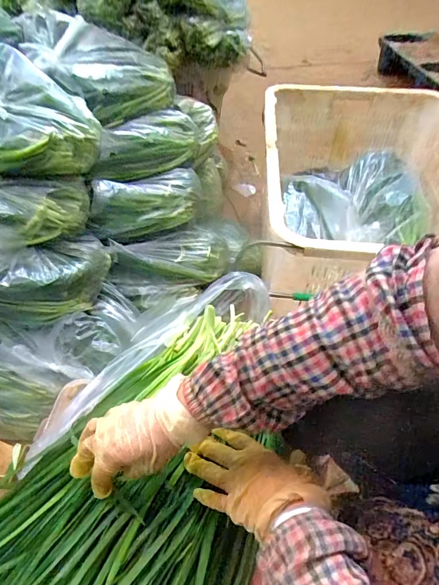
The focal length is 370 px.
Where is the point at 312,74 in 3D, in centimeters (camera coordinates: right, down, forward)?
(46.5, -110.9, 217.8)

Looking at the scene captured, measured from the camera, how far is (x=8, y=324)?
676 mm

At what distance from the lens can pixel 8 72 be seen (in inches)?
27.22

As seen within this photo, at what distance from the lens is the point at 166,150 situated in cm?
91.2

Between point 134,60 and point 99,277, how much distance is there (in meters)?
0.560

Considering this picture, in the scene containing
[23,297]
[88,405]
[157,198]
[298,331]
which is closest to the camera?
[298,331]

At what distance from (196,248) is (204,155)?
0.882 ft

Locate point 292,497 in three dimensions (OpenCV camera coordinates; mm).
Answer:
(60, 174, 298)

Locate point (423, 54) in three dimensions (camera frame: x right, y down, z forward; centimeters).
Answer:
(87.0, -100.7, 187.9)

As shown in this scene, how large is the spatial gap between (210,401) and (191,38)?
108.2 cm

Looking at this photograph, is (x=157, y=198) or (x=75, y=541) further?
(x=157, y=198)

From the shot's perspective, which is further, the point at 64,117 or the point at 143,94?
the point at 143,94

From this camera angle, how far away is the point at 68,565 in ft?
1.134

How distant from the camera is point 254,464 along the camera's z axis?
0.361m

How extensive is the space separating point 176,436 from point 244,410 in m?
0.069

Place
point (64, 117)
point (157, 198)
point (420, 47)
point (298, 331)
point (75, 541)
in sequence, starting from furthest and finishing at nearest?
point (420, 47), point (157, 198), point (64, 117), point (75, 541), point (298, 331)

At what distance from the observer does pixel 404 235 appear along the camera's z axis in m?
0.863

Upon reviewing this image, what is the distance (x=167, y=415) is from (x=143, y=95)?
82.6 centimetres

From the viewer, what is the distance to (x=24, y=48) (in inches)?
30.02

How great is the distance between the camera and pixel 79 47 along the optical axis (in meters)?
0.931

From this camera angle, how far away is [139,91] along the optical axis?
91.2 centimetres

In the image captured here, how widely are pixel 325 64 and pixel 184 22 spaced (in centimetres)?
127.8
